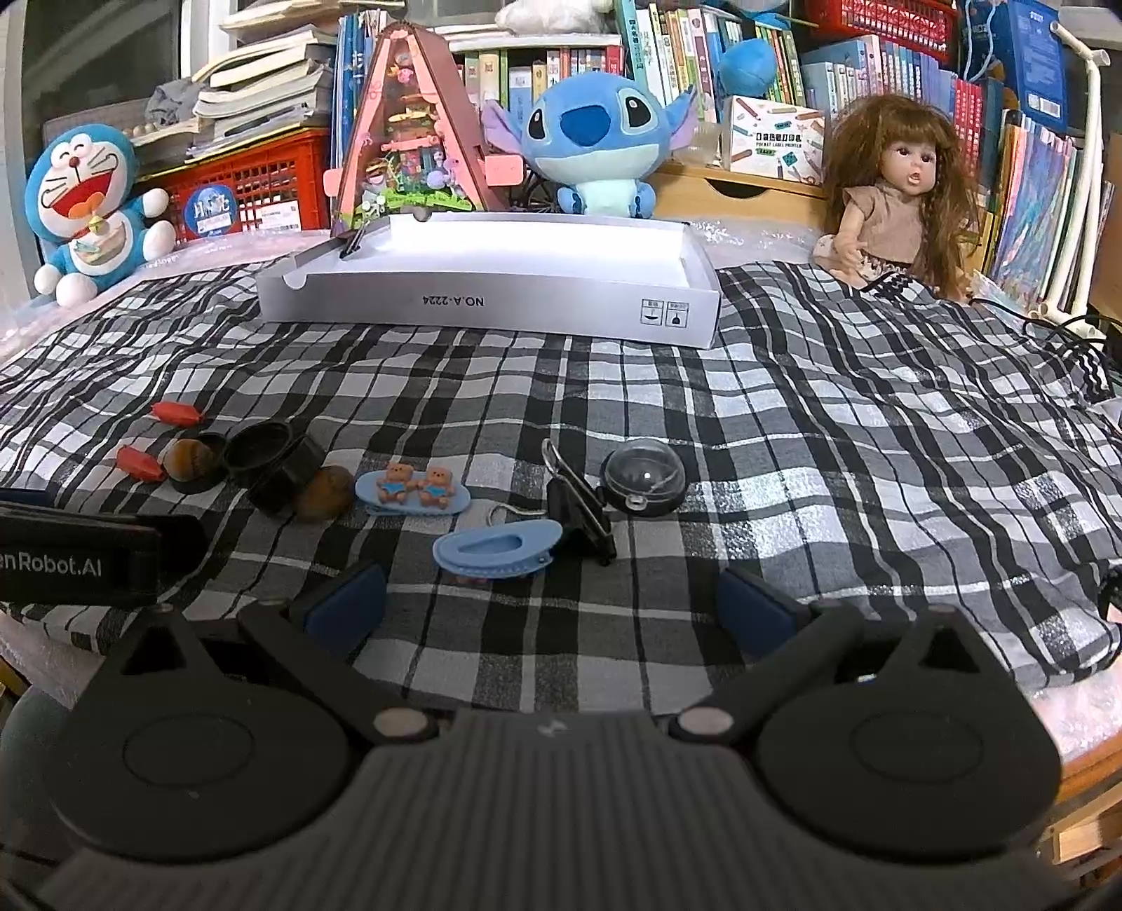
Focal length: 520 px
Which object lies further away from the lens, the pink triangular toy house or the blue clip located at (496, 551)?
the pink triangular toy house
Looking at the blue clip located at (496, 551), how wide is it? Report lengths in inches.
0.6 inches
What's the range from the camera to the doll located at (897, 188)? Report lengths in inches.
16.1 inches
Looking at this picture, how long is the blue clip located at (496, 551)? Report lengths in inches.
1.4 inches
